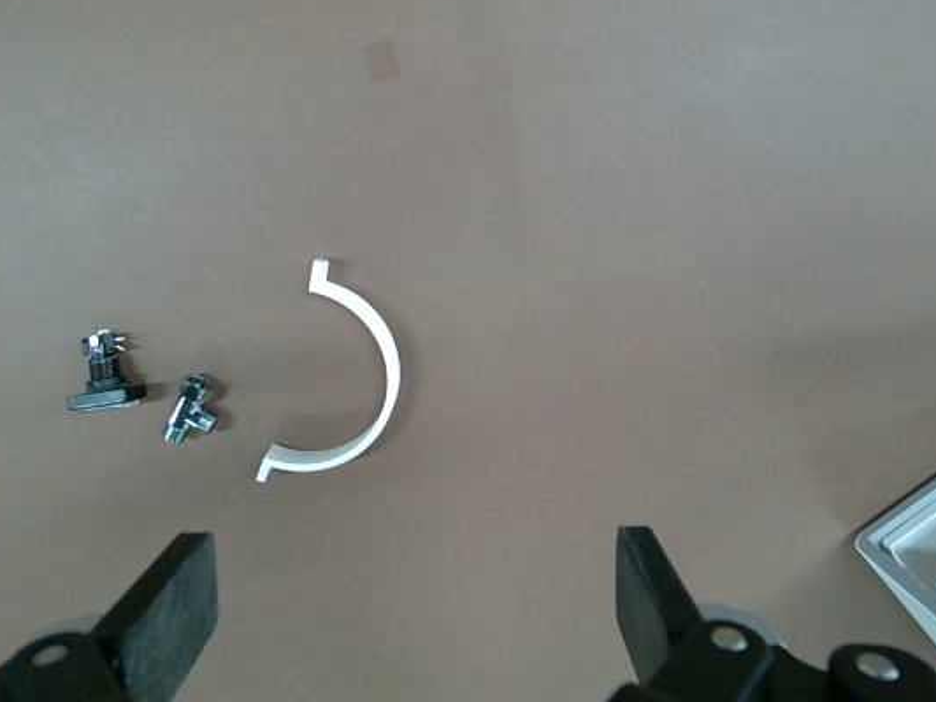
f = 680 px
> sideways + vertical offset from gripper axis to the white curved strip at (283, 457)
Left: 13.9 centimeters / down: 11.4 centimeters
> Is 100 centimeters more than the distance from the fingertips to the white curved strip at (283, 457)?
Yep
